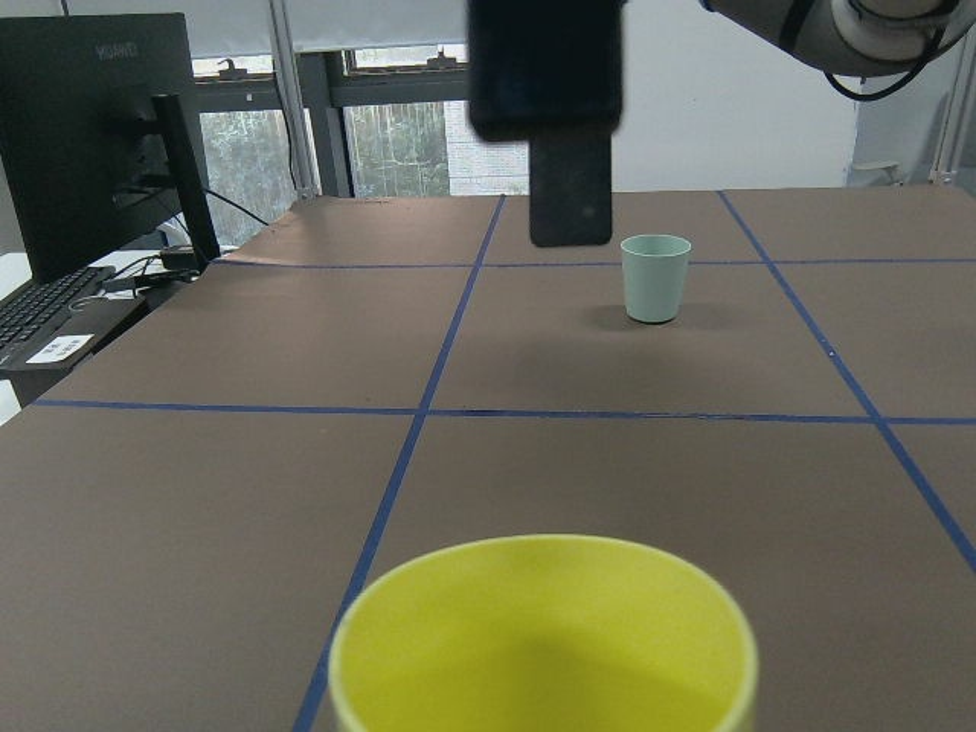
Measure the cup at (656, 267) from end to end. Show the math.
Physical size ≈ 10.3 cm
Endpoints: (656, 235), (656, 322)
Size in the image = 322 - 235 = 87 px
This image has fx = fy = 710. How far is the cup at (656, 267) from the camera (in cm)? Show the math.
Depth = focal length * physical size / size in the image = 710 * 10.3 / 87 = 84.1 cm
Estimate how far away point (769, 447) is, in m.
0.581
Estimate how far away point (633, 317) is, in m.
0.815
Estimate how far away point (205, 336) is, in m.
0.829
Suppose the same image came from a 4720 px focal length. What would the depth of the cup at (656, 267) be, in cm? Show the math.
Depth = focal length * physical size / size in the image = 4720 * 10.3 / 87 = 558.8 cm
